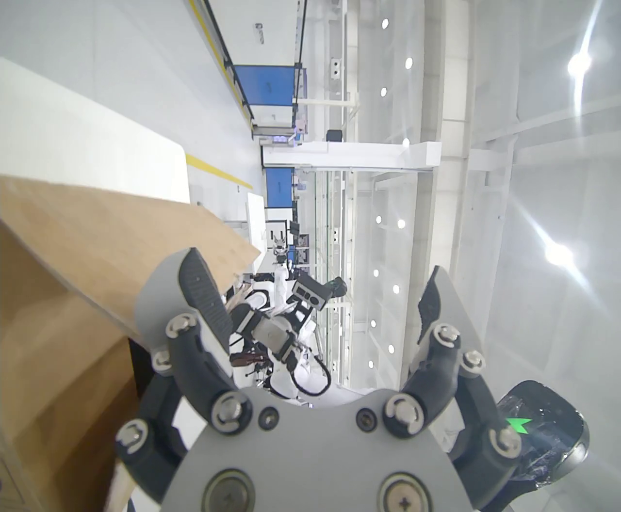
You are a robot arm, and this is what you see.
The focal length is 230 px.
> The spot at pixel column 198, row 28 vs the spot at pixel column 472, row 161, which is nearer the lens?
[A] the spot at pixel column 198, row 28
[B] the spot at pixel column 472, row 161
[A]
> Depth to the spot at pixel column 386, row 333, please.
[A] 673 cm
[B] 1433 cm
[A]
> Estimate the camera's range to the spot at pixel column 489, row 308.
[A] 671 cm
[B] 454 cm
[B]
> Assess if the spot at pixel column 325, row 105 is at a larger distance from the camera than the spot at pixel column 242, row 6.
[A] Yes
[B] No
[A]
